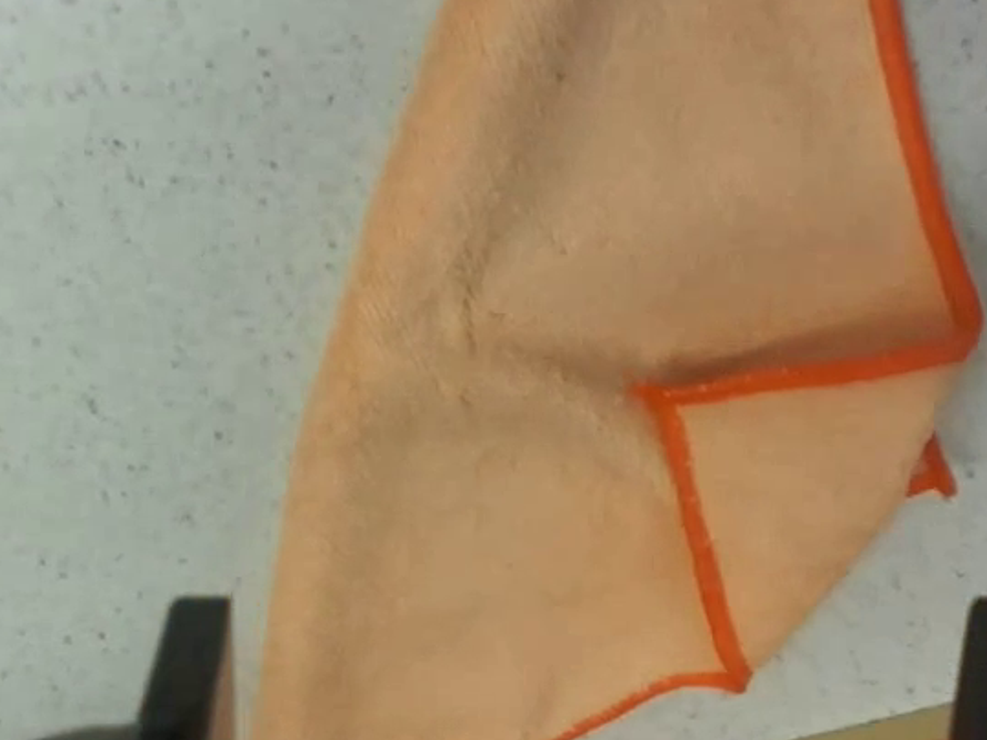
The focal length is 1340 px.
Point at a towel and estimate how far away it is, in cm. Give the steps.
Pixel: (656, 325)
Edges: (349, 283), (947, 390)
Size in pixels = √((947 - 349)² + (390 - 283)²) = 607 px
True size ≈ 15.8 cm
Depth = focal length · true size / size in pixels = 1340 · 15.8 / 607 = 34.9 cm
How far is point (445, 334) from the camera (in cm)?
32.8
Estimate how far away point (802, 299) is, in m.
0.331
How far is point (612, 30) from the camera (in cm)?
29.5
